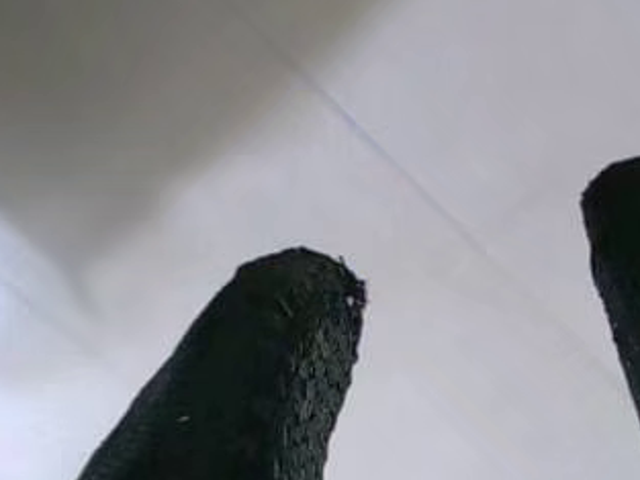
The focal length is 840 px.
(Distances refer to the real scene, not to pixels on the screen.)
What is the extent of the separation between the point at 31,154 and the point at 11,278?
151 millimetres

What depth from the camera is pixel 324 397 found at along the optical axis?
0.084m

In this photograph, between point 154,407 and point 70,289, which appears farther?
point 70,289

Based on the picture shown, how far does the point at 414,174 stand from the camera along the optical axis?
28.81 inches

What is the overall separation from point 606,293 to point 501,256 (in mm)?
660

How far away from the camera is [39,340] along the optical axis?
3.294 feet

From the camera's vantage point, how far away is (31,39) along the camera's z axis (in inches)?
34.57

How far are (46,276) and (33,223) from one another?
0.062m

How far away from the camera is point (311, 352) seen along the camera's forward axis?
0.263 feet

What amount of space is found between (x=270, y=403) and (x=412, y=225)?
0.696 metres

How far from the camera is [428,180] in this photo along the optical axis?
0.728 m

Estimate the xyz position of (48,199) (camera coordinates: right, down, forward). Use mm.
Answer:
(-285, -45, 924)

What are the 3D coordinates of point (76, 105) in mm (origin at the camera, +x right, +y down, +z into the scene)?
(-247, -139, 883)

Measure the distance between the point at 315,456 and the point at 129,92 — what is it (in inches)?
32.21

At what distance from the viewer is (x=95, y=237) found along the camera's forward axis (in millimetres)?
923

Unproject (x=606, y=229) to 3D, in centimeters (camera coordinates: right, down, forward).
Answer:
(3.2, -0.1, 9.0)

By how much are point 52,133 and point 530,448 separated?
0.590 m

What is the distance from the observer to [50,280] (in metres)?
0.959

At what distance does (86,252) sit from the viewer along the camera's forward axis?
3.058 feet
